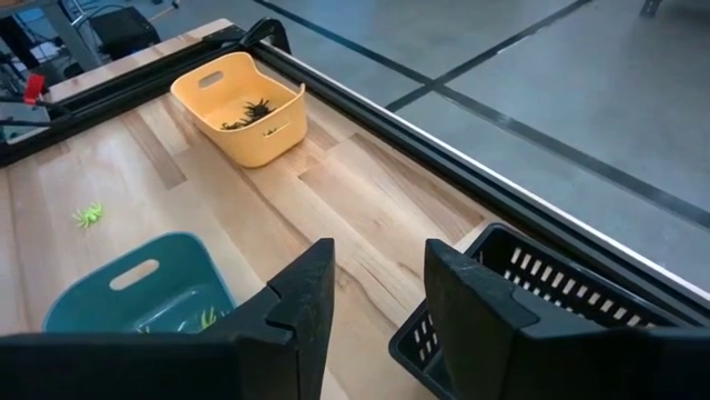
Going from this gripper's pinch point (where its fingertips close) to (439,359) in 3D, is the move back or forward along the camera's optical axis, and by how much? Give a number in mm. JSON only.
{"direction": "forward", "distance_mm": 121}

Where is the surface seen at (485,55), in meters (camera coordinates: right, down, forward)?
(0.786, -0.840, 2.134)

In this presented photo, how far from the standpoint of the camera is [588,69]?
191.0 cm

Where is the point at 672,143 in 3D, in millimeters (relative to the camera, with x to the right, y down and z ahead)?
(1330, -219, 1484)

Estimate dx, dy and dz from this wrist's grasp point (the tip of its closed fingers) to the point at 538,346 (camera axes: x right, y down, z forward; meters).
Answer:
(0.017, 0.004, -0.055)

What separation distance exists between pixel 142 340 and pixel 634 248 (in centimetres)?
151.2

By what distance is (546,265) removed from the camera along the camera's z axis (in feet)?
0.728

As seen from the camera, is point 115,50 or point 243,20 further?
point 243,20

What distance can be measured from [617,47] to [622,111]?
2.079ft

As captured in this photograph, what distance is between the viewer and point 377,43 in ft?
7.805

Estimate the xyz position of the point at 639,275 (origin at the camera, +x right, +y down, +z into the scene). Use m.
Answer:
(0.192, 0.052, 0.239)

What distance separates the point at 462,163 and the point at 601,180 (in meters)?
1.386

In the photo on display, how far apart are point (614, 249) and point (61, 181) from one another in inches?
21.50

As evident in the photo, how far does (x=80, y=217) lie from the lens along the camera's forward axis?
36.7 centimetres

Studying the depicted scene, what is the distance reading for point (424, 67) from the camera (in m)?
2.115

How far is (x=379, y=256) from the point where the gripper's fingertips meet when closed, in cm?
18.7

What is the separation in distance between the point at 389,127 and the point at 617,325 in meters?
0.251

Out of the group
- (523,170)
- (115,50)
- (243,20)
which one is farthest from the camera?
(243,20)

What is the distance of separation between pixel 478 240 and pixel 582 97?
1935mm

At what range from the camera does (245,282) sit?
292mm

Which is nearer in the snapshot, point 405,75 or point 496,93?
point 496,93

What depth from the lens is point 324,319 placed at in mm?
85

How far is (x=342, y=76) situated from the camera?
7.082 ft

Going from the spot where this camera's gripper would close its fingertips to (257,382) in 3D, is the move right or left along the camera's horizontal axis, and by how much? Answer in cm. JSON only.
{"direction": "left", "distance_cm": 2.2}

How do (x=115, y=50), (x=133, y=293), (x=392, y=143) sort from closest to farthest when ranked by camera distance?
1. (x=133, y=293)
2. (x=392, y=143)
3. (x=115, y=50)

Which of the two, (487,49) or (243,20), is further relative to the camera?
(243,20)

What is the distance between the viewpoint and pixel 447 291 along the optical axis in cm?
8.7
